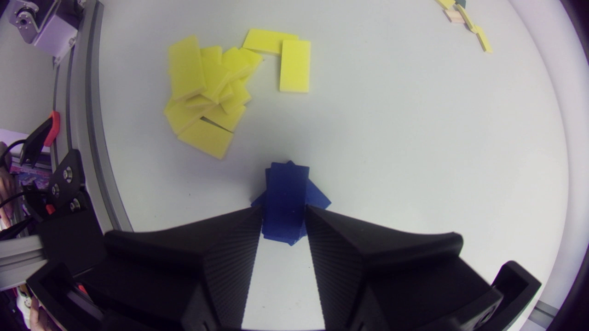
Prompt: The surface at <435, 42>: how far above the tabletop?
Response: 0 cm

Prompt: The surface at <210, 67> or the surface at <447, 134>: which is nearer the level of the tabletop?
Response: the surface at <447, 134>

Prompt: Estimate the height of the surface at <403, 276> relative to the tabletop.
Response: 10 cm

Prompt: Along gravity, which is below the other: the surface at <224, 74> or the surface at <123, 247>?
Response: the surface at <224, 74>

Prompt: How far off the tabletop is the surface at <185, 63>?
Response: 5 cm

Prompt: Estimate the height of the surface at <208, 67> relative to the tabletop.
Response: 4 cm

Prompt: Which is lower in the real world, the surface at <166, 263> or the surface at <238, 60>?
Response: the surface at <238, 60>

